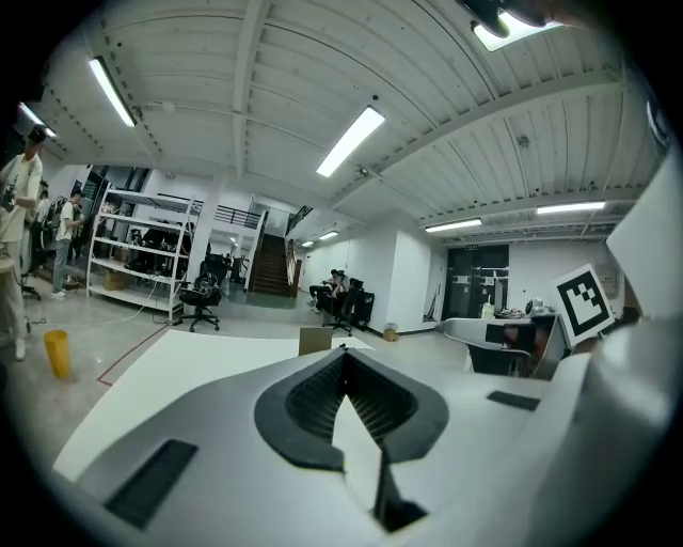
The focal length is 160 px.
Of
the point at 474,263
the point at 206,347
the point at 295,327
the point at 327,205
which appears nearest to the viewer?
the point at 206,347

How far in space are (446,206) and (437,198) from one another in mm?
395

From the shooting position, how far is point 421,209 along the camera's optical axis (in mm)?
3158

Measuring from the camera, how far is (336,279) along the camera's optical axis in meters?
4.429

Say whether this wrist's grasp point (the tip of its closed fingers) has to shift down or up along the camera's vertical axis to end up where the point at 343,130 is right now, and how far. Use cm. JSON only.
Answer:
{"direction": "up", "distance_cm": 178.8}

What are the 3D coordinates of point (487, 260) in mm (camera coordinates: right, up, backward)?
(4042, 315, -3602)

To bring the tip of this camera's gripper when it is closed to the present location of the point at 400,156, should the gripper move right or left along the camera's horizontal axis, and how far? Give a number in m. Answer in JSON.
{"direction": "right", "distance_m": 0.744}

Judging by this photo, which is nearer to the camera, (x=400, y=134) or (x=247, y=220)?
(x=400, y=134)

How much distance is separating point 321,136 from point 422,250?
328.6 cm

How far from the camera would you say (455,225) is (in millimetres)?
2656

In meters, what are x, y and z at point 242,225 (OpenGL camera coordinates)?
(-3.749, 1.716, -5.402)

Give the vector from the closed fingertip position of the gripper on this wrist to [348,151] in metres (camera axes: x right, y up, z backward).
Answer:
(0.060, 1.383, -1.428)

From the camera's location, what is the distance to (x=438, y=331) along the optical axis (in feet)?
13.551

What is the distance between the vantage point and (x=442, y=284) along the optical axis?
4.489 metres

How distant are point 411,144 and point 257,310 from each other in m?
3.634

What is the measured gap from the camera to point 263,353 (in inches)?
18.65

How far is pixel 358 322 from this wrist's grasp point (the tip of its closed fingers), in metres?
3.597

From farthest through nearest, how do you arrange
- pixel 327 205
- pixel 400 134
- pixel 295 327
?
pixel 327 205, pixel 295 327, pixel 400 134

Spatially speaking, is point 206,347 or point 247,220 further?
point 247,220

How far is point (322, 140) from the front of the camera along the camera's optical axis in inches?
71.50

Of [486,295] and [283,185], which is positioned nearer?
[283,185]

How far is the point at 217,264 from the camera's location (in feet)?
7.271

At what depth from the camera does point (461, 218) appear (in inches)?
107.95

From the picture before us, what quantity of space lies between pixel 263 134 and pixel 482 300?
19.543 feet

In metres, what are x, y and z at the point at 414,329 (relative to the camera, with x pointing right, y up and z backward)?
(1.807, -1.456, -3.702)

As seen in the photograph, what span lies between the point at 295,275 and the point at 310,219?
1.660 metres

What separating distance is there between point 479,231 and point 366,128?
3868 millimetres
